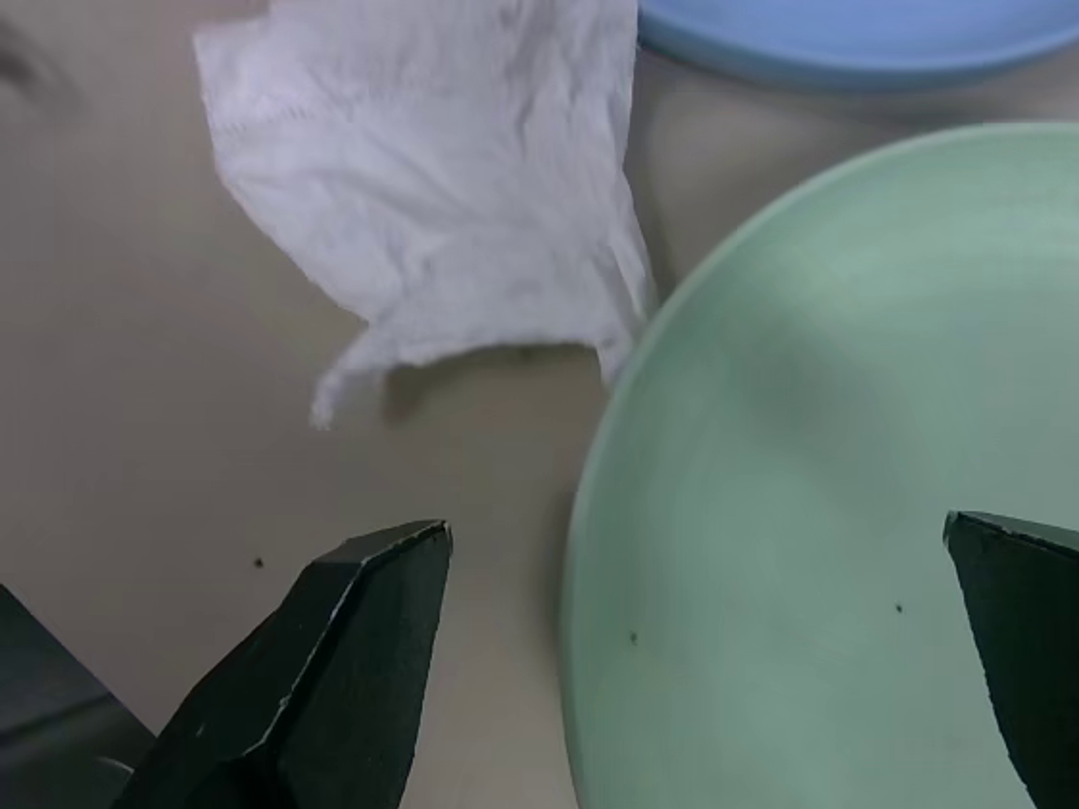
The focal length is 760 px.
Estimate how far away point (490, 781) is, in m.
0.129
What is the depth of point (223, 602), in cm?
13.9
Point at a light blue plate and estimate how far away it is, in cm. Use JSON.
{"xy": [859, 33], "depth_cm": 16.7}
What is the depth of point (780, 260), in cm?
15.2
